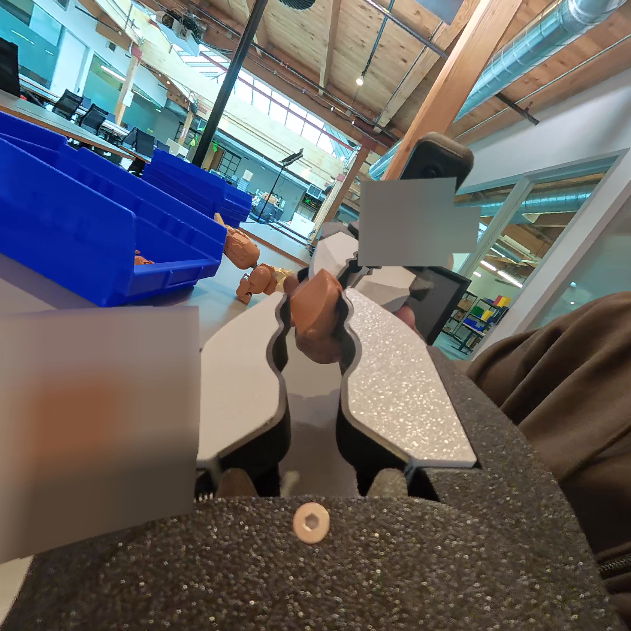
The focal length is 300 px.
Depth-wise, how much farther is pixel column 494, row 130 than pixel column 461, row 486?
Answer:
Approximately 3.88 m
I'd like the distance from the camera to pixel column 438, row 286.
Answer:
Approximately 1.00 m
Give me the depth of pixel column 1, row 66.
Answer:
Approximately 2.25 m
Estimate depth: pixel column 516, row 248.
Answer:
Approximately 4.95 m
I want to know how far pixel column 603, row 182 is from the camera.
Answer:
Approximately 2.03 m
How far is pixel column 175, row 610 from me, looking through this camera?
Answer:
Approximately 0.04 m
How far from pixel column 1, row 66 is pixel column 494, row 130?
Answer:
Approximately 4.97 m
